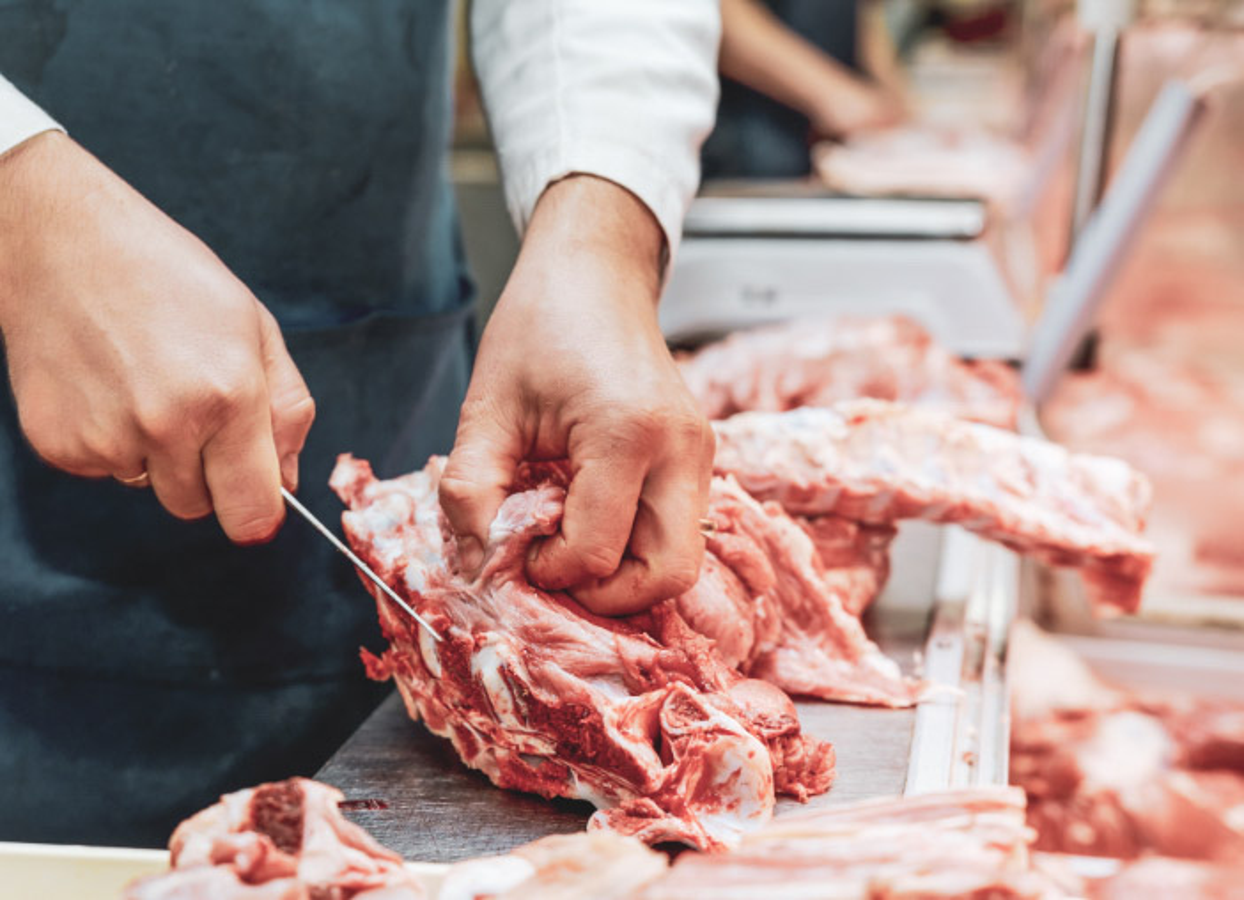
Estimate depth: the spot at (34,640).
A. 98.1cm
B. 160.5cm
A
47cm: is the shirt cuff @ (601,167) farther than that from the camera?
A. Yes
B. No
A
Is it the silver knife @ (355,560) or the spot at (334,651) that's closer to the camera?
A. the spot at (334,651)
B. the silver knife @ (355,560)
B
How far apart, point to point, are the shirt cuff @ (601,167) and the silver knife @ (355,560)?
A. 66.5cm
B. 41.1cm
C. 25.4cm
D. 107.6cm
C
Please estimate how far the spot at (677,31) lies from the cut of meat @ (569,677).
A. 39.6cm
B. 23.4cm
A
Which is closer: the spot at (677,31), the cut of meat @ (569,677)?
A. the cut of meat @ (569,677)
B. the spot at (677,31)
A
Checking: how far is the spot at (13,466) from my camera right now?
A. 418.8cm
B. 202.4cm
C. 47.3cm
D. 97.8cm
D
